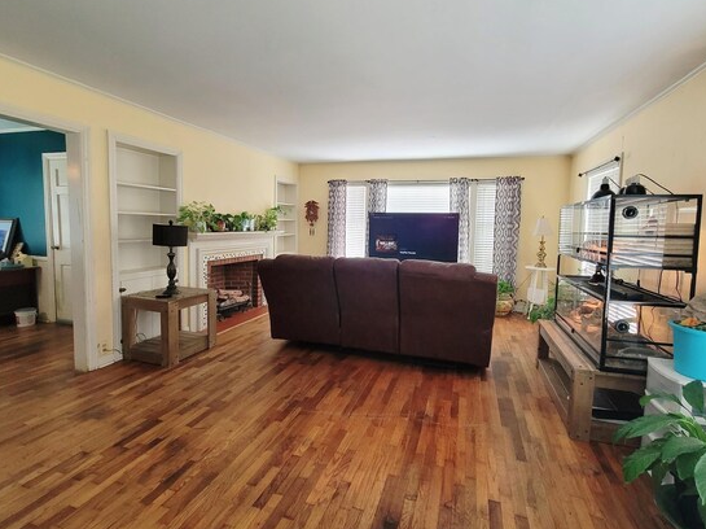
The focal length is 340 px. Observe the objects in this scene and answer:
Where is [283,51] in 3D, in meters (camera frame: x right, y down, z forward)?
(-0.45, -1.38, 2.16)

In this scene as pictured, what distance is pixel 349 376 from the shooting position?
3040 millimetres

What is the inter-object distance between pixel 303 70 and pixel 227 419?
250 cm

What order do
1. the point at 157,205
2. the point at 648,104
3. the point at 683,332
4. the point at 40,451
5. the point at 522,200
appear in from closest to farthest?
the point at 683,332 → the point at 40,451 → the point at 648,104 → the point at 157,205 → the point at 522,200

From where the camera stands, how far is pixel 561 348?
247 centimetres

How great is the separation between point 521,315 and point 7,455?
5.51 m

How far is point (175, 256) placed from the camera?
3865 mm

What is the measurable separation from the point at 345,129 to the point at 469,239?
9.16 feet

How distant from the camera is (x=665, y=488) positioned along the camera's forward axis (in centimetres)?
146

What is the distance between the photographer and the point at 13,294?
456 centimetres

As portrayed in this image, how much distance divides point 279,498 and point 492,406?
1.62 metres

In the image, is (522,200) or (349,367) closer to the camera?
(349,367)

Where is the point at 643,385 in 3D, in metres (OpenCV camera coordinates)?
(1.78, 0.74, 2.02)

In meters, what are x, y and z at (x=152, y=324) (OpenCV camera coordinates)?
(-2.16, 0.64, 3.83)

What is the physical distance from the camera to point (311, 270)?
3279 mm

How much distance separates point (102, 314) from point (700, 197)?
15.1 ft

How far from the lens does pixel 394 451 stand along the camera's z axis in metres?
2.05

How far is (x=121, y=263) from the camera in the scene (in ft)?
11.9

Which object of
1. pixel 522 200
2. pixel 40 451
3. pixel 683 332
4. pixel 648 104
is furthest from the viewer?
pixel 522 200

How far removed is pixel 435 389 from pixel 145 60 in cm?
327

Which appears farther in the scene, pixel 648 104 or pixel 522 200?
pixel 522 200

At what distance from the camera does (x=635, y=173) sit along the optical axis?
9.54ft

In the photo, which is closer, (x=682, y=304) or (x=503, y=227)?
(x=682, y=304)
